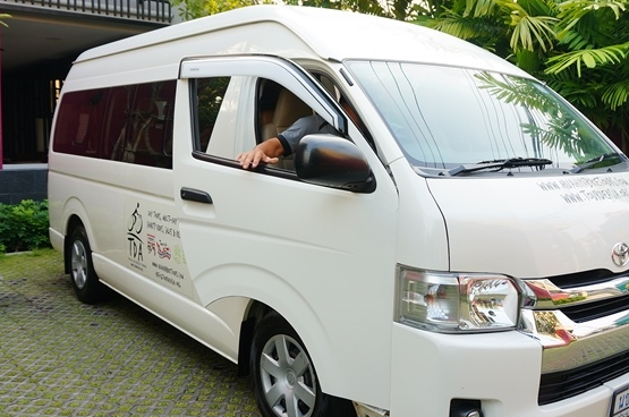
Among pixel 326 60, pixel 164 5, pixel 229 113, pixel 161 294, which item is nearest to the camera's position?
pixel 326 60

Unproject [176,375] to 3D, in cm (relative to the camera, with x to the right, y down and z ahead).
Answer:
(-92, 112, 452)

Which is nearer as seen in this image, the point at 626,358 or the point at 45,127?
the point at 626,358

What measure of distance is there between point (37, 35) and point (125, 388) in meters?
8.98

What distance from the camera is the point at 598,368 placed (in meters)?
2.87

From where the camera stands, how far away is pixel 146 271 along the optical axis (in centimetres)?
482

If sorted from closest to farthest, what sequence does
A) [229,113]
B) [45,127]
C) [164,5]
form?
1. [229,113]
2. [164,5]
3. [45,127]

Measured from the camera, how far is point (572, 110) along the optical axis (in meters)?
3.96

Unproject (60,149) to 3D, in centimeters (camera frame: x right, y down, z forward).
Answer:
(-247, -58, 663)

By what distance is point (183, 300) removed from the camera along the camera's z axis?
4.32 m

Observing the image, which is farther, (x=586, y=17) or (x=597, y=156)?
(x=586, y=17)

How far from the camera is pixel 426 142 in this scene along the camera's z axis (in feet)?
9.86

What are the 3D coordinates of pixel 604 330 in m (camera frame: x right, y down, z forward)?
(1.24, 0.52, 2.81)

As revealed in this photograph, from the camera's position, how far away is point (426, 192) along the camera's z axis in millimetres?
2678

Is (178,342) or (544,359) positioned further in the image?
(178,342)

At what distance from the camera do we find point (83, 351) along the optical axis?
4.98 meters

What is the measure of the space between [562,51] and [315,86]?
13.6 feet

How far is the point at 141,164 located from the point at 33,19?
648cm

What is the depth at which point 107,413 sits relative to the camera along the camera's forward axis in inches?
155

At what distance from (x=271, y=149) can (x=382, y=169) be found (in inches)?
32.8

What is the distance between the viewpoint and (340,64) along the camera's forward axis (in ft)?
10.6

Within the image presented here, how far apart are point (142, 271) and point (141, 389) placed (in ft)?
3.06

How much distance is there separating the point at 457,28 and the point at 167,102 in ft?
12.1
